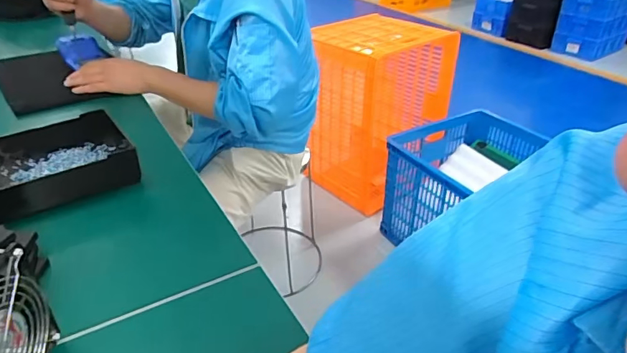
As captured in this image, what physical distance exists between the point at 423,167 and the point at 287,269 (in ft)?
1.78

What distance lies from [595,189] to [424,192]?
3.987 feet

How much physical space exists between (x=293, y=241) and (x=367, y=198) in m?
0.33

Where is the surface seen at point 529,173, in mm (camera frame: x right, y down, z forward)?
(107, -2, 225)

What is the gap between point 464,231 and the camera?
0.796 ft

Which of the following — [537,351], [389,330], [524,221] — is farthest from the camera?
[389,330]

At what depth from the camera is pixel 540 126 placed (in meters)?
2.45

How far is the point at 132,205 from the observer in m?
0.61

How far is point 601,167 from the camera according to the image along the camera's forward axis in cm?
18.9

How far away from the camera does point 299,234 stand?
5.355ft

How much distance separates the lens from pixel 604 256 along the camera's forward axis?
0.539 feet

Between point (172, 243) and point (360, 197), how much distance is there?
118.6 centimetres

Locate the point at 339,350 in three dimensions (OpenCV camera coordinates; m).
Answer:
(0.015, 0.104, 0.270)

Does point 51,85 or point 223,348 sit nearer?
point 223,348

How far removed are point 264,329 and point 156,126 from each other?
47.4 centimetres

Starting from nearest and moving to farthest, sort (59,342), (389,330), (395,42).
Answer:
(389,330)
(59,342)
(395,42)

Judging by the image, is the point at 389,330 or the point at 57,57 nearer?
the point at 389,330

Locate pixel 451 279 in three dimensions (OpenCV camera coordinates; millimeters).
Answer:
(71, 53, 235)

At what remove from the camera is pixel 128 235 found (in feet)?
1.87

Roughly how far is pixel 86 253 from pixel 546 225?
0.51 m

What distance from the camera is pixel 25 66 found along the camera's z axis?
1015mm

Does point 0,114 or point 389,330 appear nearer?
point 389,330

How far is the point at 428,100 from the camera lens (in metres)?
1.82
